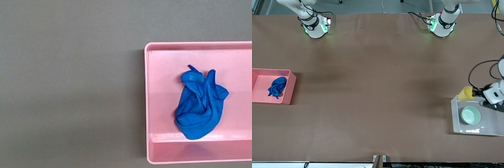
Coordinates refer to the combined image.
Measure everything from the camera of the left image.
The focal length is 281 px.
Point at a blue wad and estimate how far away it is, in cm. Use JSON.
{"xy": [200, 105], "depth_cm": 60.3}
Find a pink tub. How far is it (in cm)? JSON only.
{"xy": [226, 151], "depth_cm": 60.8}
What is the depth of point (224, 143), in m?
0.643
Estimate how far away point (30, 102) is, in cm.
63.9
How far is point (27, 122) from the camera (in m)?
0.643
